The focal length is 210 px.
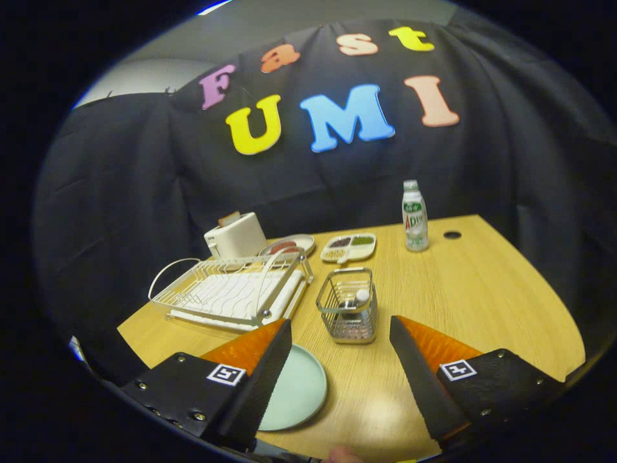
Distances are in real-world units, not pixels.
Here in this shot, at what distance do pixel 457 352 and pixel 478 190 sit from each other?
84.4 cm

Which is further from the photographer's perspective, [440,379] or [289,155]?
[289,155]

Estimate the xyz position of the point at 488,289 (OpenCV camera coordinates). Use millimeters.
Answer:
(307, 115, 251)

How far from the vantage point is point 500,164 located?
1.732ft

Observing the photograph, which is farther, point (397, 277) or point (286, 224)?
point (286, 224)

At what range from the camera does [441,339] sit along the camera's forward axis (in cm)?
8.7

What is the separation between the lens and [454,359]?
6.4cm

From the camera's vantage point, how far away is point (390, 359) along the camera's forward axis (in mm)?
207

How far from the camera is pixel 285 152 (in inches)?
32.78

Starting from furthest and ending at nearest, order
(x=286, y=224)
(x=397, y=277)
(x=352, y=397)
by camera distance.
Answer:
(x=286, y=224), (x=397, y=277), (x=352, y=397)

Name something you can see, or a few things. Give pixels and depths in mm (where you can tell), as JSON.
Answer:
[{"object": "pale green plate", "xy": [300, 393], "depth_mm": 187}, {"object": "wooden table", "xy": [490, 302], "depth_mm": 223}, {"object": "white-tipped handle", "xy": [362, 296]}, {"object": "dish rack", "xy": [232, 292], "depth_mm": 513}]

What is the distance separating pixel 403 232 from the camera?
0.640 m

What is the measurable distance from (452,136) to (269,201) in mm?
835

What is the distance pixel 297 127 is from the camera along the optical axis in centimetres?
77.5

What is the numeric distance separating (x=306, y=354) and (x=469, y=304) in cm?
27.1

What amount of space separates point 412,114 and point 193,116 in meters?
1.106

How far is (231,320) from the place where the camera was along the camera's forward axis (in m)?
0.326

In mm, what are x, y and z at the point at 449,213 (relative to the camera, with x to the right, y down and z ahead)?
(554, -91, 699)
